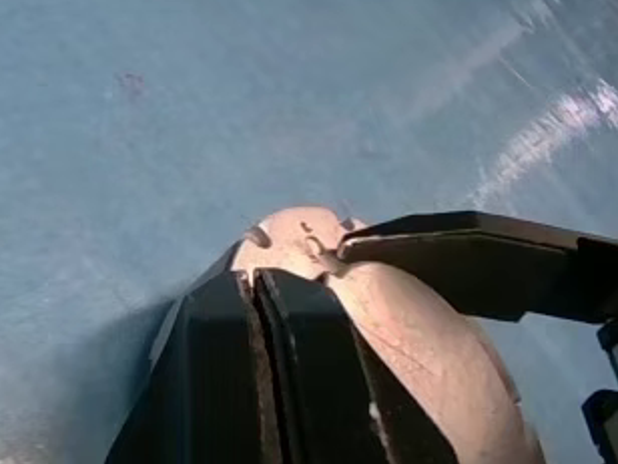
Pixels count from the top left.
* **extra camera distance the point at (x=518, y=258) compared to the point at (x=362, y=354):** 4.5 inches.
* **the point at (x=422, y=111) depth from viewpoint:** 14.1 inches.
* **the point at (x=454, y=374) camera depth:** 6.4 inches.
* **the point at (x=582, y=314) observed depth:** 8.3 inches.
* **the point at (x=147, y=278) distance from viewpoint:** 7.7 inches.
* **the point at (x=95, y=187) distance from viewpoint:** 7.7 inches.
